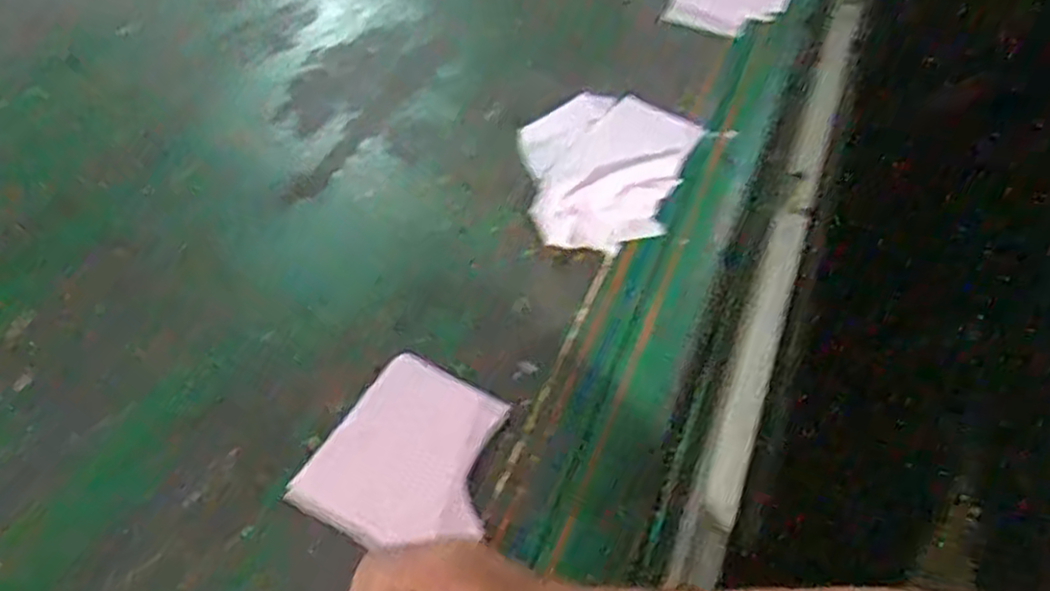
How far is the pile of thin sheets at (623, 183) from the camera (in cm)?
86.6
